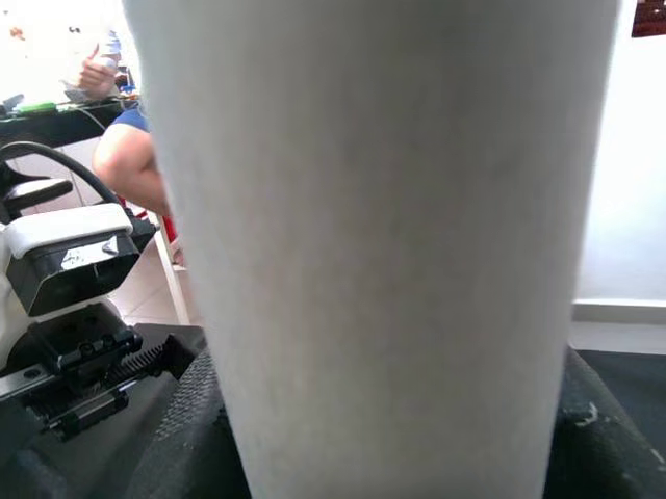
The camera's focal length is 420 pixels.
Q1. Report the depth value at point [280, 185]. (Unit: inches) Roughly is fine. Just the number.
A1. 2

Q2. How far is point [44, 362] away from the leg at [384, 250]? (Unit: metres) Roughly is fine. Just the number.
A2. 0.21

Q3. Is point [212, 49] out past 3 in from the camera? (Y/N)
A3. N

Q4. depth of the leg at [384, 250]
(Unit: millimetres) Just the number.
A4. 47

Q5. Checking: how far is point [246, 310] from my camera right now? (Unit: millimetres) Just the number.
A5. 54

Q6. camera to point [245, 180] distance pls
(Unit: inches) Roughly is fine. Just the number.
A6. 2

